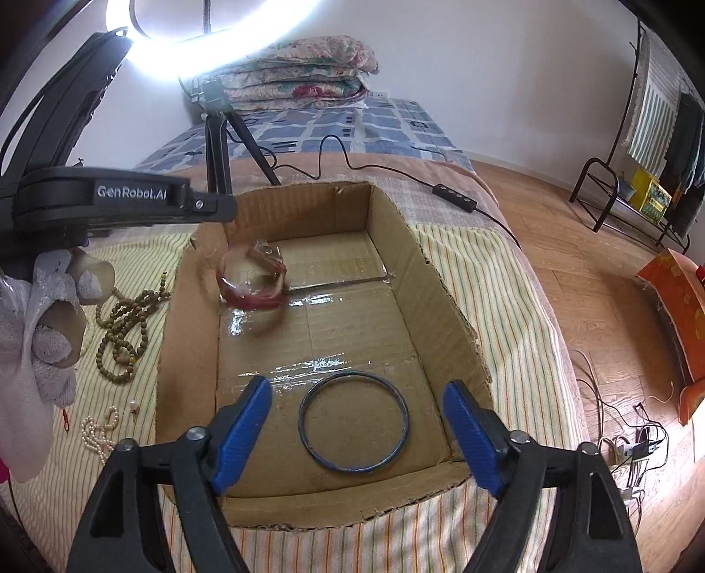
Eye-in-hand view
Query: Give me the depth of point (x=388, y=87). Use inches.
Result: Estimated at 44.1 inches.
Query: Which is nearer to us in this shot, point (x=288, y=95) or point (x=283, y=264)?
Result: Point (x=283, y=264) is nearer the lens.
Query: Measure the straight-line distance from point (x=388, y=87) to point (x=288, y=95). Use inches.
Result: About 26.2 inches, straight-line.
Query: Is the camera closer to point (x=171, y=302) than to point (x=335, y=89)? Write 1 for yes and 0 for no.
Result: 1
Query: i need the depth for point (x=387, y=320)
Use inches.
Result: 8.7 inches or so.
